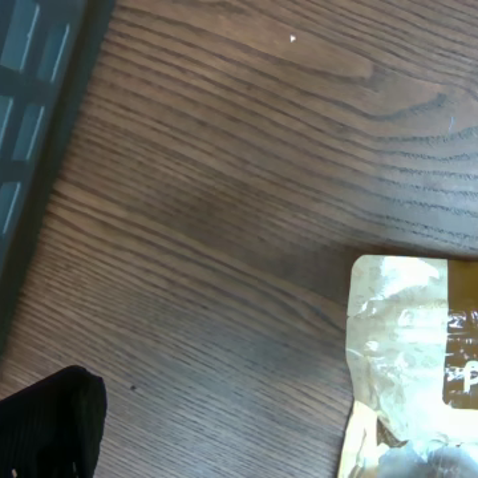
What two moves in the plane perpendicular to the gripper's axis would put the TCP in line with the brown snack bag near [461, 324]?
Right: 71 millimeters / down: 45 millimeters.
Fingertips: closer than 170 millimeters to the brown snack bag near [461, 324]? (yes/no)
Yes.
